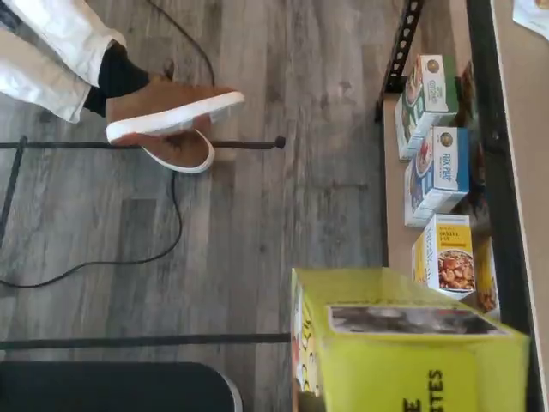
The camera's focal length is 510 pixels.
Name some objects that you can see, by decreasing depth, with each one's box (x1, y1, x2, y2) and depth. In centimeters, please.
- brown shoe: [106, 75, 244, 173]; 111.3 cm
- green food box: [395, 55, 459, 161]; 96.5 cm
- yellow food box: [475, 238, 500, 319]; 96.5 cm
- blue food box: [405, 127, 469, 227]; 91.1 cm
- yellow food box: [412, 214, 475, 300]; 87.2 cm

